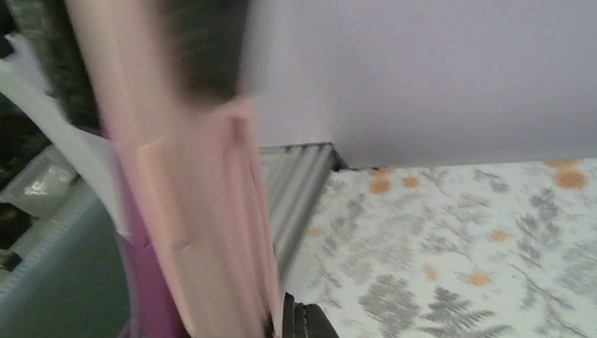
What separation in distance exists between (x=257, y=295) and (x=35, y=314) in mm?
657

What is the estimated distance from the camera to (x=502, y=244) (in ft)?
1.43

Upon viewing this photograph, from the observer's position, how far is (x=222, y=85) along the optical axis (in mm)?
66

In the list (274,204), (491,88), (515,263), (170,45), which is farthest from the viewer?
(274,204)

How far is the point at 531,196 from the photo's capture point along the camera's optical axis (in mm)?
471

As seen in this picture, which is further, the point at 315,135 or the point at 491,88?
the point at 315,135

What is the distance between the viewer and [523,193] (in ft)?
1.57

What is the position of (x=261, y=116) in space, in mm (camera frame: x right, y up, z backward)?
(-61, 84, -689)

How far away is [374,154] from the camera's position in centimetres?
65.7

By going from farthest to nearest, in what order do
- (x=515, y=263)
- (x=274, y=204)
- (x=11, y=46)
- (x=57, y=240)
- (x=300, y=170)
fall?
(x=57, y=240)
(x=300, y=170)
(x=274, y=204)
(x=515, y=263)
(x=11, y=46)

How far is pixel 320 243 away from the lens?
51.9cm

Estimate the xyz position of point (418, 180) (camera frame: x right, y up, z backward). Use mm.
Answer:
(148, -15, -549)

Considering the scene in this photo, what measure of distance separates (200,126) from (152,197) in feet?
0.04

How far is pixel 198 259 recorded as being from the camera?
2.71 inches

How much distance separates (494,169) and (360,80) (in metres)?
0.20

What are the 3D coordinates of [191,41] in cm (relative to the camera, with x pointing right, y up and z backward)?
(-1.6, 1.9, -6.3)

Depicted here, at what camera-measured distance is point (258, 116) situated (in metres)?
0.69

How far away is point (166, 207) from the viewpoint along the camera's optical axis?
0.07 meters

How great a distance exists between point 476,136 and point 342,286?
27.6 centimetres

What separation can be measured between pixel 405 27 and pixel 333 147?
219 mm

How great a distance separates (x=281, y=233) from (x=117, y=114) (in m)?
0.50

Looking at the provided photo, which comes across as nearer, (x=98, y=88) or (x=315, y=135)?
(x=98, y=88)

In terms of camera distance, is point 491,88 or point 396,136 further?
point 396,136
